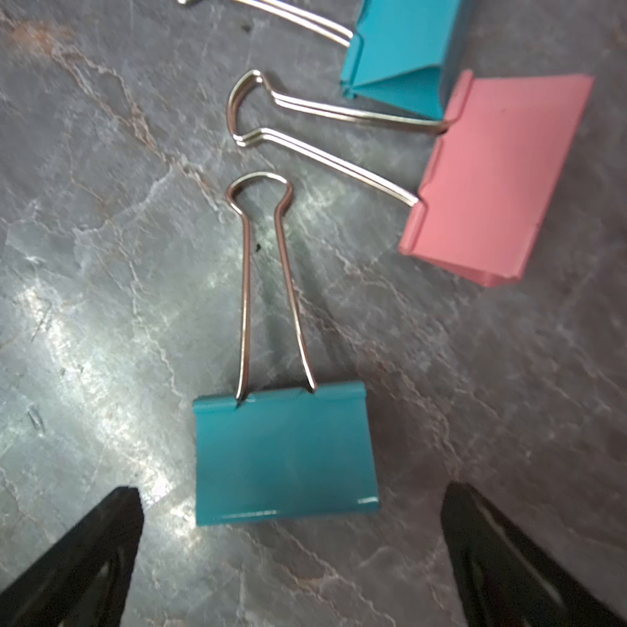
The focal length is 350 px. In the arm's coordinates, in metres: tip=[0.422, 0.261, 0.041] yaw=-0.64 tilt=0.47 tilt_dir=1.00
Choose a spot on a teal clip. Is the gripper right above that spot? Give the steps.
Teal clip: at (284, 434)
Going straight down, the gripper lands at: (289, 504)
Offset right in the image ≈ -0.002 m
Offset up in the image ≈ 0.017 m
Image right, in the arm's axes = (cos(yaw), sin(yaw)) = (cos(-0.64), sin(-0.64)) = (0.802, -0.597)
Image up, in the arm's axes = (-sin(yaw), cos(yaw)) = (0.597, 0.802)
Move = offset right × image right + offset up × image up = -0.002 × (0.802, -0.597) + 0.017 × (0.597, 0.802) = (0.009, 0.015) m
Target = tip + move = (0.422, 0.261) + (0.009, 0.015) = (0.431, 0.276) m
Distance to move = √(0.009² + 0.015²) = 0.017 m
Lined up (within 0.02 m)? 0.017 < 0.02, so yes
